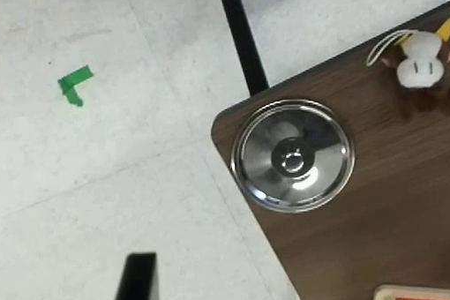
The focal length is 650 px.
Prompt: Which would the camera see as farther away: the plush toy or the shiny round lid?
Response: shiny round lid

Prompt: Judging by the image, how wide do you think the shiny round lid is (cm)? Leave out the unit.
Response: 9.4

